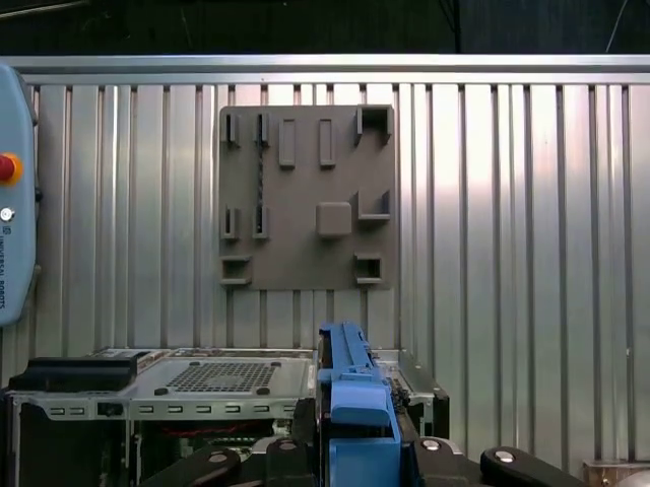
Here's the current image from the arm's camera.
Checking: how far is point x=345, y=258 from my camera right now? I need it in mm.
It's about 470 millimetres away.

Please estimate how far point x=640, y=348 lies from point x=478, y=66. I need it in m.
About 0.388 metres apart.

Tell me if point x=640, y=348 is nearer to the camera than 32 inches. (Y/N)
Y

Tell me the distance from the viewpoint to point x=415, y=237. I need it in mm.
The camera is 477 millimetres from point x=415, y=237.

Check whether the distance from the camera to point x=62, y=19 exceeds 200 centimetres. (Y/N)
N

